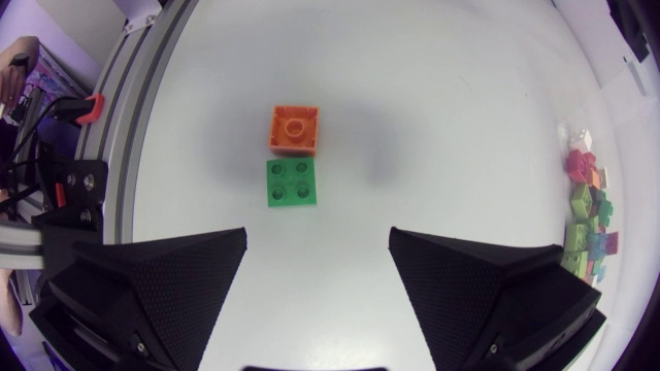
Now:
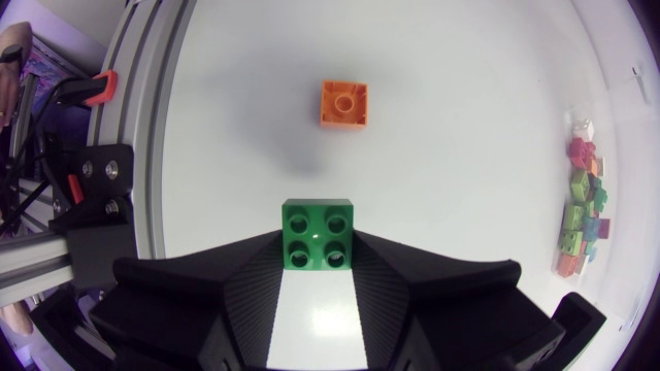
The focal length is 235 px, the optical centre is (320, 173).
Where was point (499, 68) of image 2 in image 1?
[477, 84]
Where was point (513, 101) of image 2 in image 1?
[494, 117]
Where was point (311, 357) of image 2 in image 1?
out of view
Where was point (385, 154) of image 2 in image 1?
[341, 179]
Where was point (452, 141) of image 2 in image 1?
[420, 164]
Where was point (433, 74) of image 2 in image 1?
[399, 95]
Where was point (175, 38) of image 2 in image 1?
[157, 69]
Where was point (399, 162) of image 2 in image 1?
[358, 188]
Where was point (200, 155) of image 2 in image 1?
[167, 177]
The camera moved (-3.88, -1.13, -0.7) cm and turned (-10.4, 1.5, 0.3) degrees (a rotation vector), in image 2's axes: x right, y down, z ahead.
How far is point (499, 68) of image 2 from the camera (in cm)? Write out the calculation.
Same point in image 1: (477, 84)
Lens distortion: too large to triangulate
Estimated depth ~ 18.2 cm
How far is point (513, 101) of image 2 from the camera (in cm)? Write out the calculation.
Same point in image 1: (494, 117)
Lens distortion: too large to triangulate
Estimated depth ~ 18.2 cm
